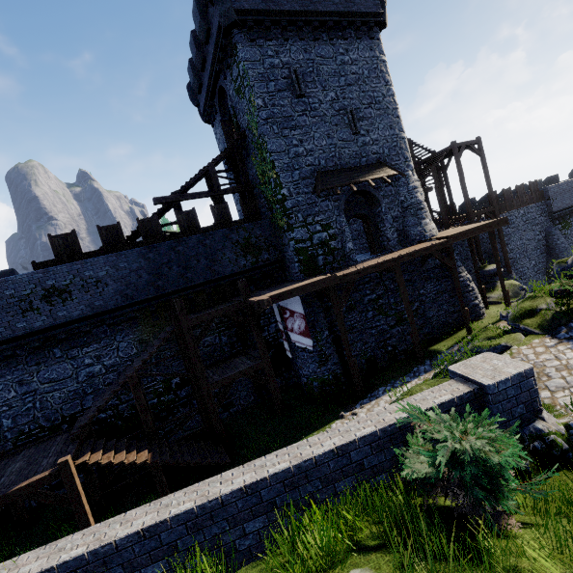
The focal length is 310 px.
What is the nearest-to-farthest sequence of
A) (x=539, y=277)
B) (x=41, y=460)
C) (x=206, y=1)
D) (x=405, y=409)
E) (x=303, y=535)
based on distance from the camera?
1. (x=303, y=535)
2. (x=405, y=409)
3. (x=41, y=460)
4. (x=206, y=1)
5. (x=539, y=277)

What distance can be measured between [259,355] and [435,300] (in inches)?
456

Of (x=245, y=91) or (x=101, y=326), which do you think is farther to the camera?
(x=245, y=91)

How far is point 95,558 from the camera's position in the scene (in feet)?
14.3

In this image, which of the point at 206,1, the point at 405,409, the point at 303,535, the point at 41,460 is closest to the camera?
the point at 303,535

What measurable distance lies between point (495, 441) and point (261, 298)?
10.3 m

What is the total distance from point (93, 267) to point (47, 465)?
818cm

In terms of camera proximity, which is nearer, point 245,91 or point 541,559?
point 541,559

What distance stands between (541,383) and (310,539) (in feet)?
27.3

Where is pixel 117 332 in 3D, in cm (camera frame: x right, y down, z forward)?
(-839, 225, 1545)

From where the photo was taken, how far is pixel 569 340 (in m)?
9.73

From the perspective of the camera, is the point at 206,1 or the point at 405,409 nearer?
the point at 405,409

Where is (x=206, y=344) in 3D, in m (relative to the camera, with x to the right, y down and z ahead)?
(-4.45, 3.24, 17.45)

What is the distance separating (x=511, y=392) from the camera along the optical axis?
17.4 feet

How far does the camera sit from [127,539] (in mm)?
4440

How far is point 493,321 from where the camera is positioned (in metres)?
18.7

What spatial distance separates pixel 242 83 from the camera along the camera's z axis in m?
16.8

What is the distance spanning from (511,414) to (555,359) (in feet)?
18.1

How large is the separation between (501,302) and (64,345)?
27.9 meters

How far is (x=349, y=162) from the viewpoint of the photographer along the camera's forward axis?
1834 cm

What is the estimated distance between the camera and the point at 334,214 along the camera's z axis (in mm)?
17951

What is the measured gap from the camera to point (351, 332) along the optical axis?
680 inches

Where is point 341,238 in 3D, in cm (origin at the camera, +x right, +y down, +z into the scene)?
(329, -285, 1811)
